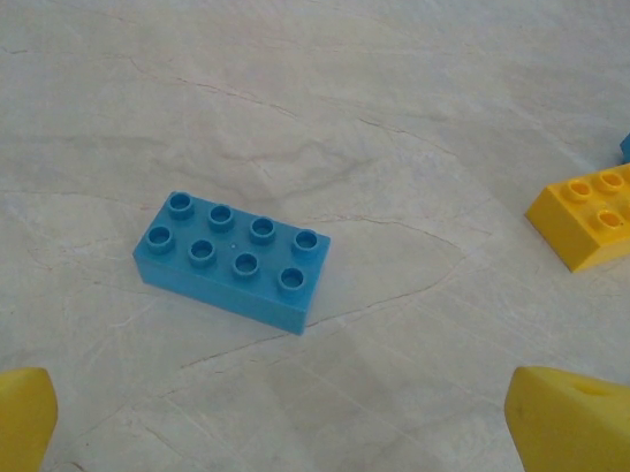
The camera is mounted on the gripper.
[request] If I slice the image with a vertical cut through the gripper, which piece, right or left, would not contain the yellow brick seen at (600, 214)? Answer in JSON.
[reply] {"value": "left"}
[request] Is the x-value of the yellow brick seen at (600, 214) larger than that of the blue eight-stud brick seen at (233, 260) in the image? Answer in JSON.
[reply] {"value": "yes"}
